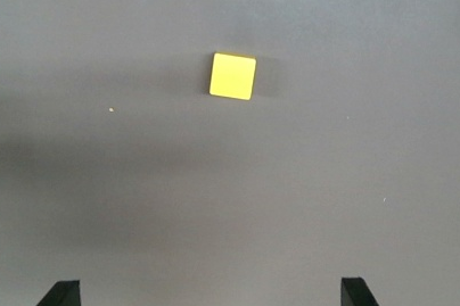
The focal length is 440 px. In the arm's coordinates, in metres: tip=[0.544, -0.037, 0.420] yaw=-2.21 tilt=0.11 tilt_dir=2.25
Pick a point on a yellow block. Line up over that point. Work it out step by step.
Yellow block: pixel (233, 71)
Where the gripper would land: (237, 102)
Error right in the image ≈ -0.003 m
Error up in the image ≈ 0.045 m
Image right, in the arm's axes = (cos(yaw), sin(yaw)) = (cos(-2.21), sin(-2.21)) = (-0.597, -0.803)
Image up, in the arm's axes = (-sin(yaw), cos(yaw)) = (0.803, -0.597)
Move = error right × image right + error up × image up = -0.003 × (-0.597, -0.803) + 0.045 × (0.803, -0.597) = (0.038, -0.024) m
New position = tip + move = (0.544, -0.037) + (0.038, -0.024) = (0.582, -0.061) m
Length of the move = √(0.038² + (-0.024)²) = 0.045 m
Lined up before moving (within 0.02 m)? 0.045 ≥ 0.02, so no
